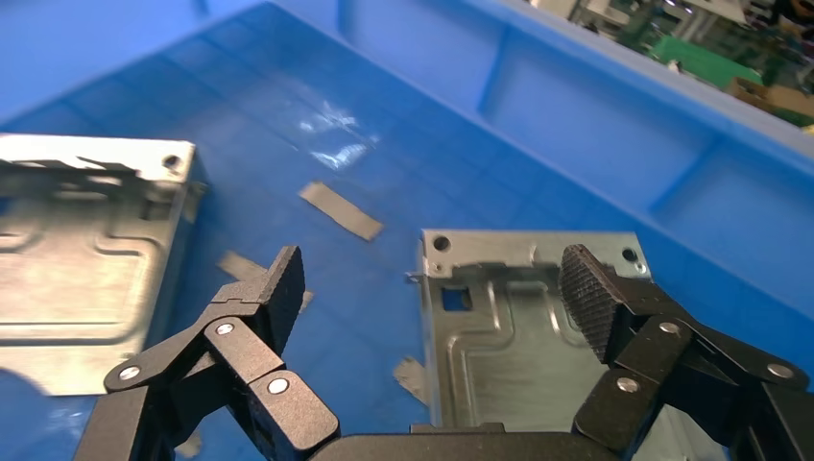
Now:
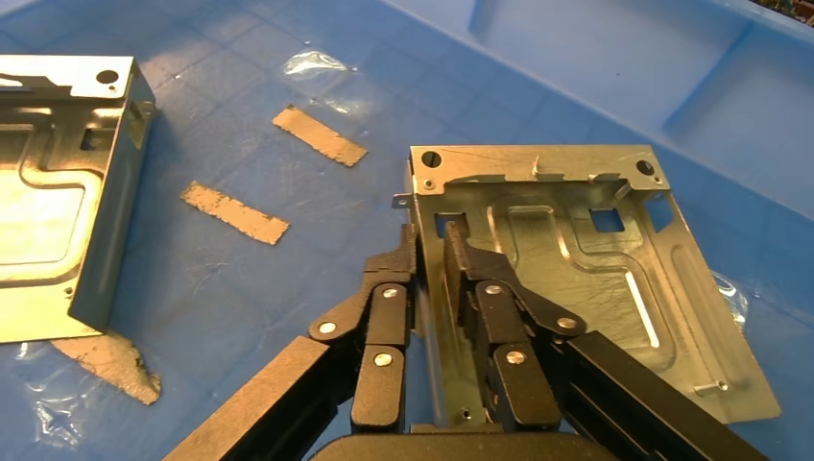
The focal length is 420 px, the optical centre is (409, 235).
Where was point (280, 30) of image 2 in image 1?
[310, 107]
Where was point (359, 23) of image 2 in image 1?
[380, 101]
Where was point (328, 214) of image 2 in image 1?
[347, 285]
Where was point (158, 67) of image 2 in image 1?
[202, 141]
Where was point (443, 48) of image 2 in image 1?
[455, 126]
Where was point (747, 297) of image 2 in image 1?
hidden
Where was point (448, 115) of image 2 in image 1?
[457, 192]
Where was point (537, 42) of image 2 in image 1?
[539, 127]
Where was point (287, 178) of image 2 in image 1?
[312, 249]
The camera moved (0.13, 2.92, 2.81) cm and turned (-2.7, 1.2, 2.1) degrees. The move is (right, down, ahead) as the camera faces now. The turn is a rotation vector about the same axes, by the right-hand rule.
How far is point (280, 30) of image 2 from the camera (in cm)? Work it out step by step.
Same point in image 1: (310, 107)
Lens distortion: small
Without the rotation = (310, 107) rotated by (2.7, -1.2, -2.1) degrees = (294, 88)
Disparity in y = 88 − 30 = 58 px
Pixels from centre = 88 − 235 = -147 px
Depth = (focal length × move down − pixels from centre × move ahead) / disparity = (420 × 2.92 − (-147) × 2.81) / 58 = (1226.4 − (-413.07)) / 58 = 1639.47 / 58 = 28.3 cm
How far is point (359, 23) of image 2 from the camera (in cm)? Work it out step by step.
Same point in image 1: (380, 101)
Lens distortion: small
Without the rotation = (380, 101) rotated by (2.7, -1.2, -2.1) degrees = (365, 80)
Disparity in y = 80 − 23 = 57 px
Pixels from centre = 80 − 235 = -155 px
Depth = (focal length × move down − pixels from centre × move ahead) / disparity = (420 × 2.92 − (-155) × 2.81) / 57 = (1226.4 − (-435.55)) / 57 = 1661.95 / 57 = 29.2 cm
